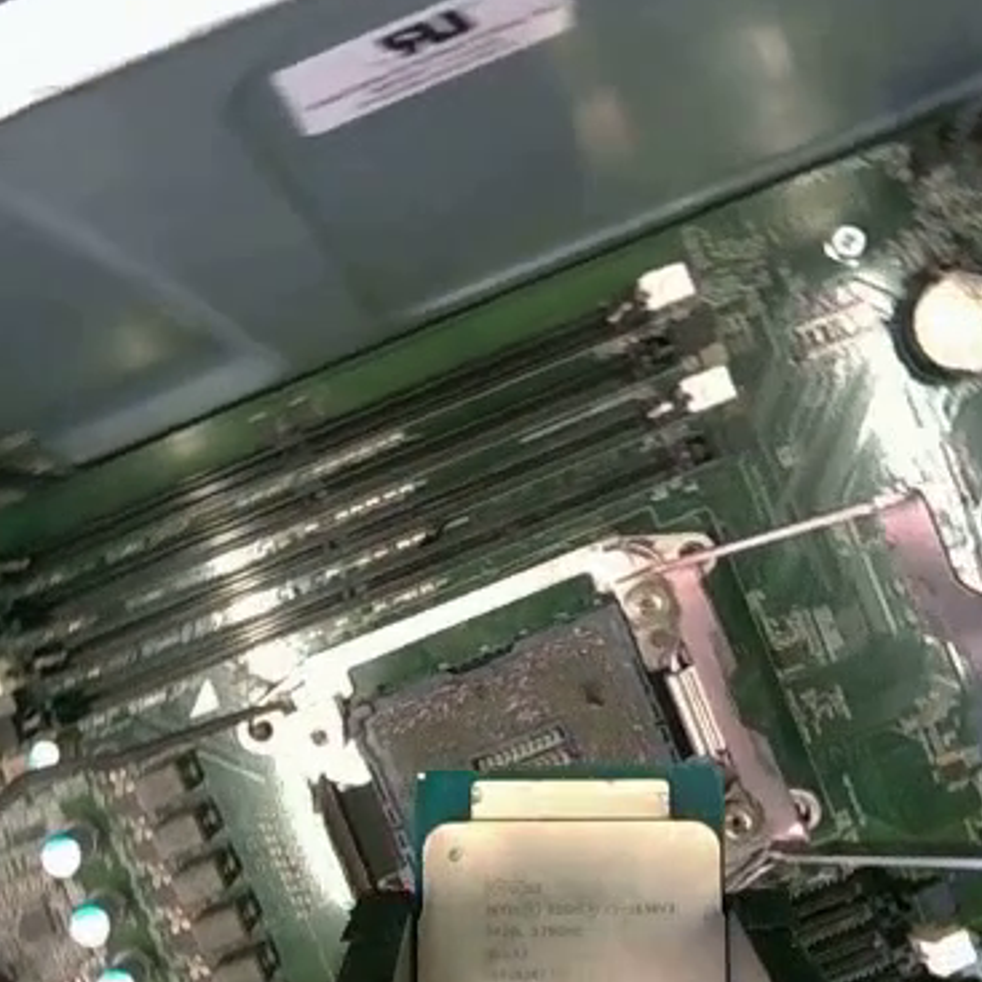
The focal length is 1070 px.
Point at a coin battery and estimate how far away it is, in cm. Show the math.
Location: (956, 319)
Opposite edges: (955, 274), (969, 375)
Apparent span = sqrt((969 - 955)**2 + (375 - 274)**2) = 102 px
Physical span ~ 2.0 cm
Distance from the camera = focal length * physical span / apparent span = 1070 * 2.0 / 102 = 21.0 cm
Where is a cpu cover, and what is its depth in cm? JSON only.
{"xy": [977, 675], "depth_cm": 21.2}
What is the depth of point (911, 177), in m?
0.212
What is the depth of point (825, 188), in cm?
21.3
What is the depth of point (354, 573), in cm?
21.3
